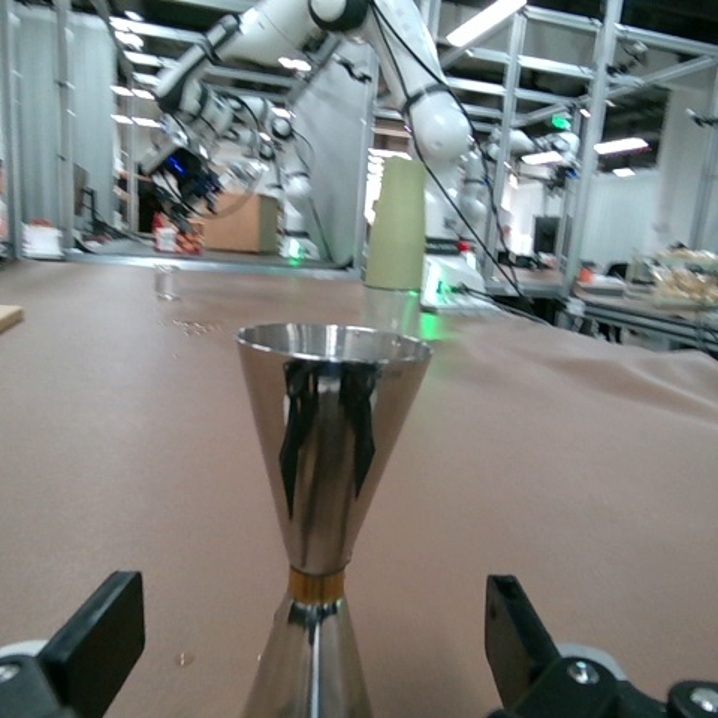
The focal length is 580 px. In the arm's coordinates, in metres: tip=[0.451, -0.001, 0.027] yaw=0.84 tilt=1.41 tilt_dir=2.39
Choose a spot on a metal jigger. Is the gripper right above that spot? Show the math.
Metal jigger: at (334, 389)
Spot straight below the gripper: (312, 704)
Gap right in the picture ≈ 0.002 m
Gap up in the picture ≈ -0.023 m (as if seen from straight overhead; perspective puts the point's pixel above the landing spot)
Picture right, in the arm's axes = (cos(yaw), sin(yaw)) = (cos(0.84), sin(0.84)) = (0.667, 0.745)
Picture up, in the arm's axes = (-sin(yaw), cos(yaw)) = (-0.745, 0.667)
Move = gap right · picture right + gap up · picture up = 0.002 · (0.667, 0.745) + (-0.023) · (-0.745, 0.667) = (0.018, -0.014) m
New position = tip + move = (0.451, -0.001) + (0.018, -0.014) = (0.469, -0.015) m
Length of the move = √(0.018² + (-0.014)²) = 0.023 m
Lined up (within 0.02 m)? 0.023 ≥ 0.02, so no
